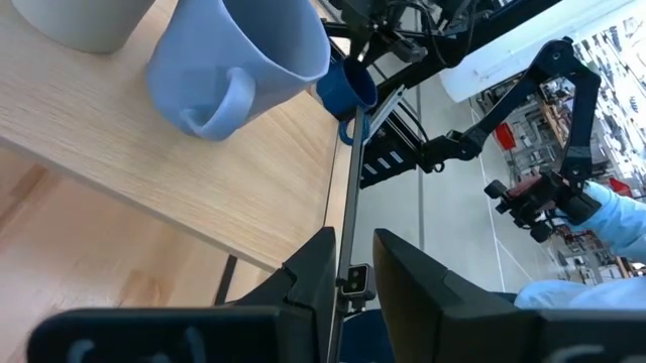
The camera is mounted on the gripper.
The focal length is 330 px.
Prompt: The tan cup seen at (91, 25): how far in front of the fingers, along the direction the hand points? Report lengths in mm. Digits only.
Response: 104

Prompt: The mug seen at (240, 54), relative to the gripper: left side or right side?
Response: left

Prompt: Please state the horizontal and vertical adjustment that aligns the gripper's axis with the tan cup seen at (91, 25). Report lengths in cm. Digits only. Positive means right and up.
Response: (-14.2, 7.8)

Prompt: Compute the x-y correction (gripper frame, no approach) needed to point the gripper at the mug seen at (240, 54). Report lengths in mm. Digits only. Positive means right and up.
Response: (-53, 61)

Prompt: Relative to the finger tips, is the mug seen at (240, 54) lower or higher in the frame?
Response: higher

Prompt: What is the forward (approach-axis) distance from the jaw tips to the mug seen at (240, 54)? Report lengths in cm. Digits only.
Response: 7.8

